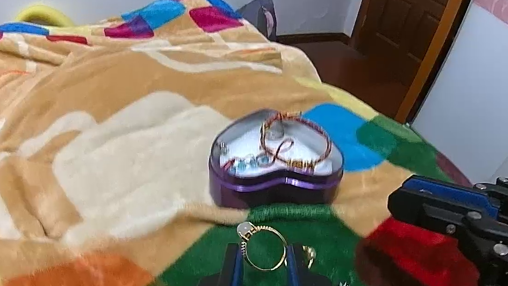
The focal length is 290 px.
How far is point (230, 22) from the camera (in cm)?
61.8
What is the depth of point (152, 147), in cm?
24.3
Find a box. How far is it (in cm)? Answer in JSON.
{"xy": [275, 170], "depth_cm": 19.3}
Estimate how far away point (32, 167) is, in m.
0.194
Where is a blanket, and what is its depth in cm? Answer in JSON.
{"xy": [104, 143], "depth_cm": 23.6}
